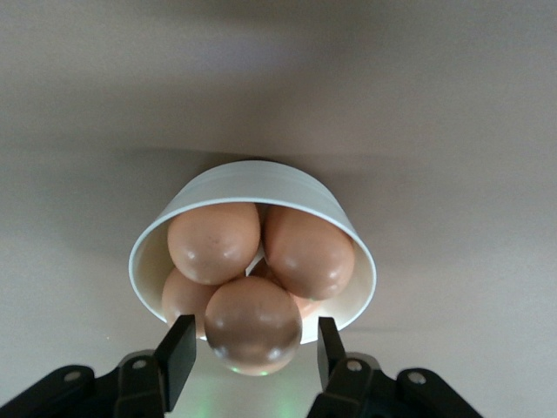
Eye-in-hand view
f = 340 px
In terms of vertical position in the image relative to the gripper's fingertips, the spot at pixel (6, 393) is further down.
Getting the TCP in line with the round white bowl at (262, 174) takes 0.00m right and 0.08m up.
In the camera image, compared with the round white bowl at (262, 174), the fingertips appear lower.
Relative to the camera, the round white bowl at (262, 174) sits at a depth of 0.15m.
